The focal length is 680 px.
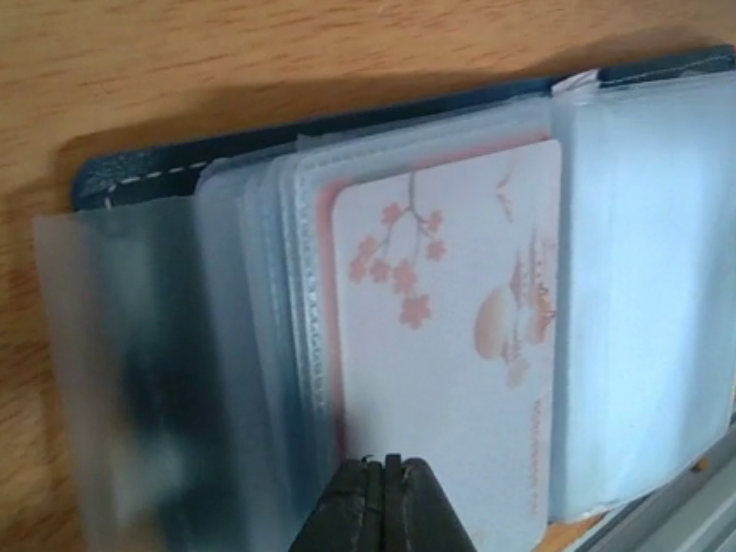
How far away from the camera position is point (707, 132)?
0.452 feet

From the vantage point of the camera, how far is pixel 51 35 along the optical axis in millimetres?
77

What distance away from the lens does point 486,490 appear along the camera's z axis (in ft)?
0.413

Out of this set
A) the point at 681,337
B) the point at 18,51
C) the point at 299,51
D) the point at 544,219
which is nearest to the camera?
the point at 18,51

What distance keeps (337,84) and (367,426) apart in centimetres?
5.1

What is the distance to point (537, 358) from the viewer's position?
5.02 inches

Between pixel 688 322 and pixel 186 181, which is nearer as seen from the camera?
pixel 186 181

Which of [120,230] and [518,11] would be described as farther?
[518,11]

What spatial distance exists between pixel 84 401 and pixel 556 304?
8.4cm

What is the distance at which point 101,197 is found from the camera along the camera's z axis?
0.080m

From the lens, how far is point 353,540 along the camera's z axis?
71 millimetres

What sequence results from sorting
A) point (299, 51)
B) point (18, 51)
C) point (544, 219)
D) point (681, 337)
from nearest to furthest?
1. point (18, 51)
2. point (299, 51)
3. point (544, 219)
4. point (681, 337)

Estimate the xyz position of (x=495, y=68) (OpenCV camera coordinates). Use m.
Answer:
(0.023, -0.037, 0.121)

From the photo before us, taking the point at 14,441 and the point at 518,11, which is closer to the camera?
the point at 14,441

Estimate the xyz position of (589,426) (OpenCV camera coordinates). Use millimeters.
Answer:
(47, 32, 143)

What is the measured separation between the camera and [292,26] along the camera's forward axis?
0.311ft

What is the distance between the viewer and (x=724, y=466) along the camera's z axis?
9.76 inches

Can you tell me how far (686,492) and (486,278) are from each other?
0.175m

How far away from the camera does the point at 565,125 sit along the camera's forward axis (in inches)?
4.72

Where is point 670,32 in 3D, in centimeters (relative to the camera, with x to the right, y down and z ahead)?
(6.9, -5.6, 15.1)

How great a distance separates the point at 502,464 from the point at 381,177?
0.064 m

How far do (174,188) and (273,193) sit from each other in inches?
0.48

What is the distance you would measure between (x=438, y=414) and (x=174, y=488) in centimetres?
4.2
